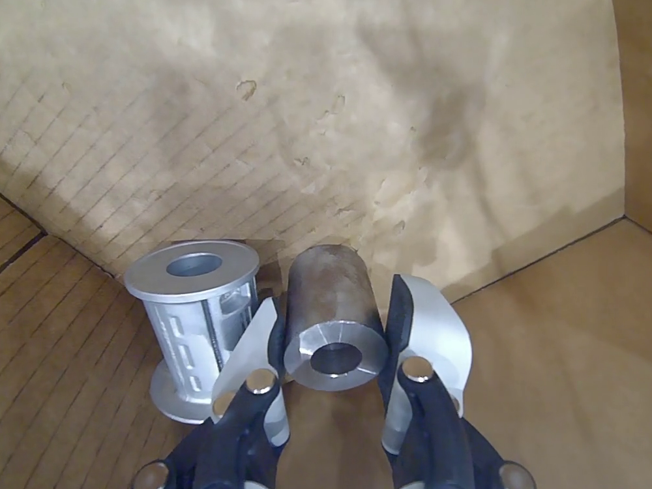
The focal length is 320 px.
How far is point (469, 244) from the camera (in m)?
0.149
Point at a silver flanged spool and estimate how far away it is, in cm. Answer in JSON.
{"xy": [193, 308], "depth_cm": 10.3}
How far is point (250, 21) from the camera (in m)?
0.091
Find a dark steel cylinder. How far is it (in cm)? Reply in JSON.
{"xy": [330, 313], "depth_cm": 10.5}
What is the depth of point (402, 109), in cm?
11.0
